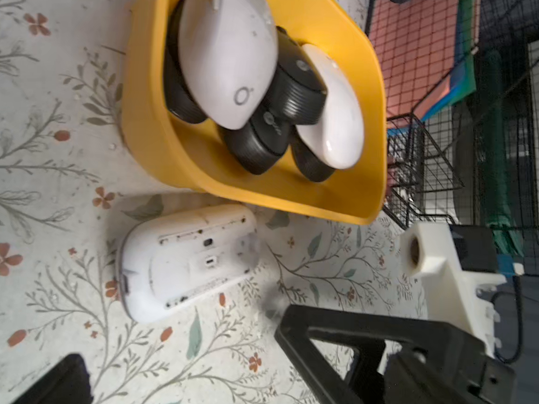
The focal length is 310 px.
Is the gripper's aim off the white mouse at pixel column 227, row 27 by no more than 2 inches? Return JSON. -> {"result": false}
